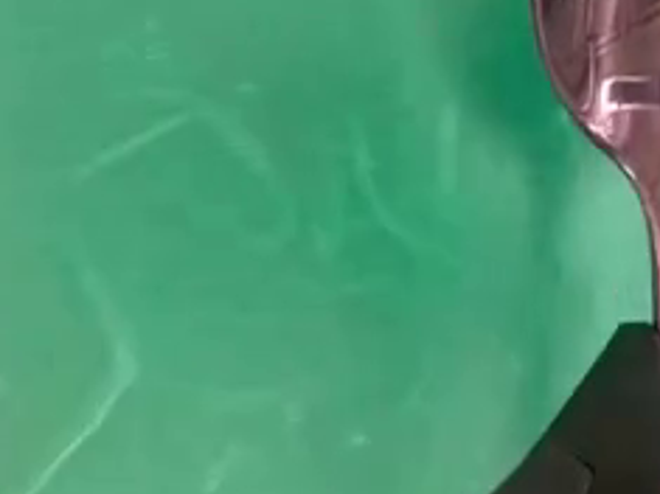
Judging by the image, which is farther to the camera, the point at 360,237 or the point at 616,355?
the point at 360,237

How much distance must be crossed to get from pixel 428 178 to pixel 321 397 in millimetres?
40

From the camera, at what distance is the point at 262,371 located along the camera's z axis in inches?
6.13

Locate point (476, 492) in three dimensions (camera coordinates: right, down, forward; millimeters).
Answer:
(25, 42, 157)

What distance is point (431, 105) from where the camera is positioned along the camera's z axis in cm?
14.6

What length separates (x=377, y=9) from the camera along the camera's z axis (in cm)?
14.4

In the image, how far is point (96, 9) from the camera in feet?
0.481

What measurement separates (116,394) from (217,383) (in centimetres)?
1.5

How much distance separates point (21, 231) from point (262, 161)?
0.037m

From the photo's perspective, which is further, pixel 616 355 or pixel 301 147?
pixel 301 147

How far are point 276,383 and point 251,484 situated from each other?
1.8cm

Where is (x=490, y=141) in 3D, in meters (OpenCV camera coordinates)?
(0.026, -0.017, 0.147)

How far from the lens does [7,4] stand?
0.483ft

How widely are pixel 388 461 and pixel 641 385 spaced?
0.081 meters

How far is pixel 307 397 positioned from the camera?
0.156 m

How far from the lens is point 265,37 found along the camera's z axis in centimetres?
14.6

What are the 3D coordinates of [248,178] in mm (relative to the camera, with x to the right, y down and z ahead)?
(-12, -11, 150)

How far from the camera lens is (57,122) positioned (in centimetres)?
15.0

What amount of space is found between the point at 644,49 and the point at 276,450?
0.301 ft

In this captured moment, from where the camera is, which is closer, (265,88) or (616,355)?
(616,355)

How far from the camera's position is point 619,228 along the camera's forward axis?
14.8cm
